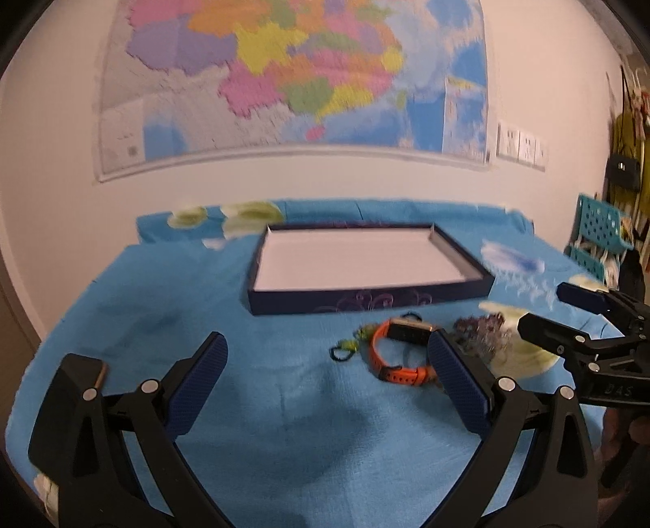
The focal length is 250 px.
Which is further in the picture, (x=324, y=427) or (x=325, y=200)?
(x=325, y=200)

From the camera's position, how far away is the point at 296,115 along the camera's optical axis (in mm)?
404

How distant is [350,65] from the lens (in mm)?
363

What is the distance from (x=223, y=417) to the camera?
0.144 m

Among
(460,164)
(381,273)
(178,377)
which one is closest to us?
(178,377)

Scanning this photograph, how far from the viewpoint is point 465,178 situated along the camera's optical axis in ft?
1.659

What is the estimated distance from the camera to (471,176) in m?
0.505

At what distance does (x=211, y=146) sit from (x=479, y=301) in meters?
0.511

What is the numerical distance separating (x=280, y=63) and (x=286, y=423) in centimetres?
52.0

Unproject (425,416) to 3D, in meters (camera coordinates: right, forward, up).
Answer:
(0.073, 0.149, -0.114)

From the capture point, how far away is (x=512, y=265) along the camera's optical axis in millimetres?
350

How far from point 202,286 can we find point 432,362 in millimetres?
275

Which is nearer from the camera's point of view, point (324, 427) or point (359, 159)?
point (324, 427)

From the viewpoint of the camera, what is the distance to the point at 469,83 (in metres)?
0.393

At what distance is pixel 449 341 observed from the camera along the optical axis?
0.295 feet

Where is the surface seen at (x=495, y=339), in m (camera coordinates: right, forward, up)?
(0.178, 0.211, -0.082)

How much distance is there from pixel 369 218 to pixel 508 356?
36.2 centimetres

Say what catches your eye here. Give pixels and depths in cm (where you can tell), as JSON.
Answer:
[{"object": "colourful map", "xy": [284, 81], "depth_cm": 36.6}, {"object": "orange watch", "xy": [400, 372], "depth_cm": 17.5}, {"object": "teal basket", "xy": [596, 235]}, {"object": "shallow dark-blue box", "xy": [365, 302], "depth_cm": 25.5}]
